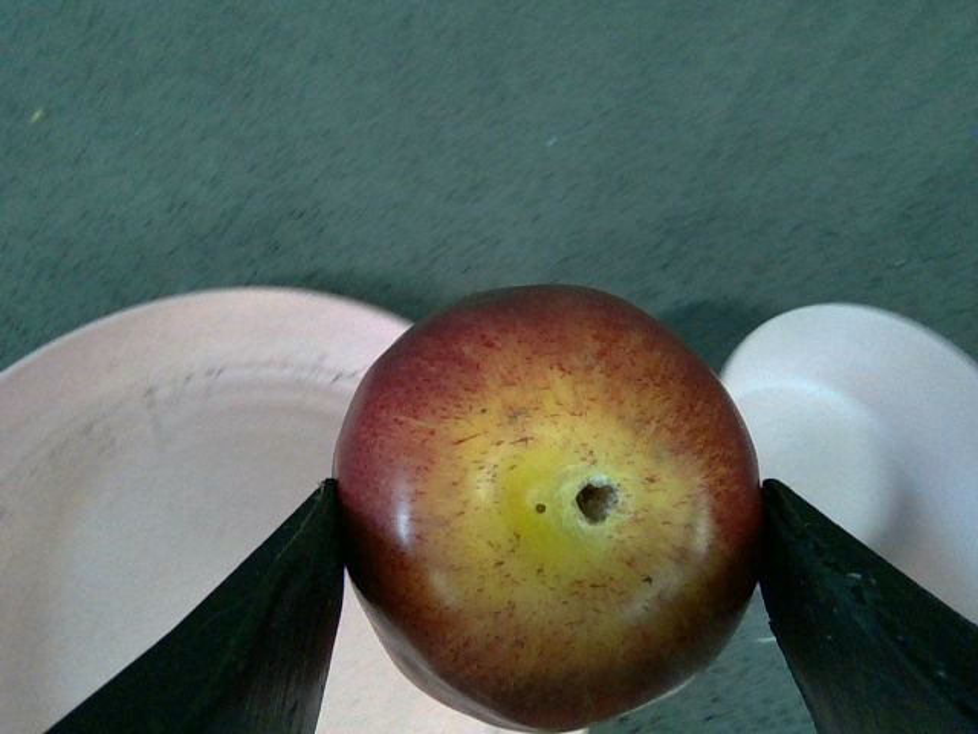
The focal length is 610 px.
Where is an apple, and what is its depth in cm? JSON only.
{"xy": [544, 465], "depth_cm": 8.5}
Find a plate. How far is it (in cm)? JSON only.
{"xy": [171, 428], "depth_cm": 22.0}
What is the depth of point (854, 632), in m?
0.070
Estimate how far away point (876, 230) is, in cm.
30.9
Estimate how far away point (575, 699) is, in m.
0.084
